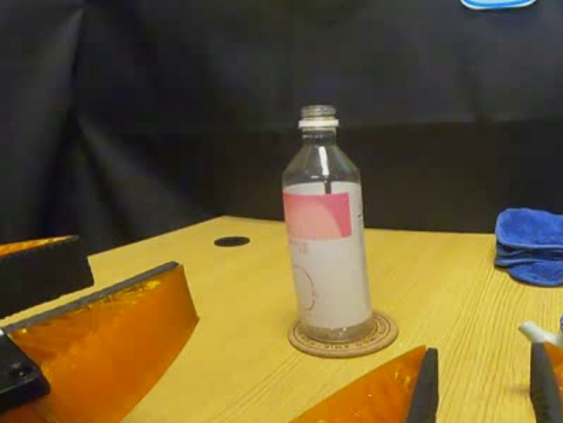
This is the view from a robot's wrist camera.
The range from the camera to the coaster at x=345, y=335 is 342 millimetres.
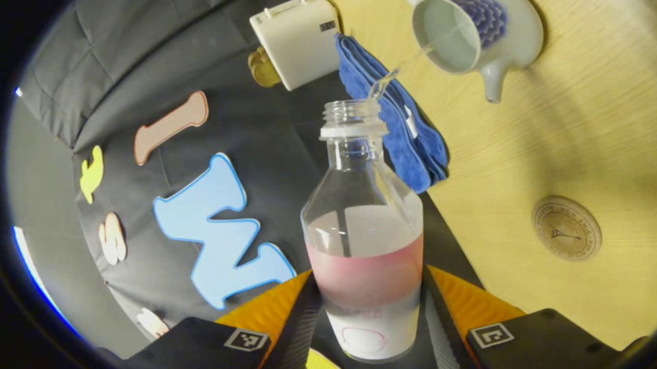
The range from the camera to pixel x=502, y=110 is 198 millimetres.
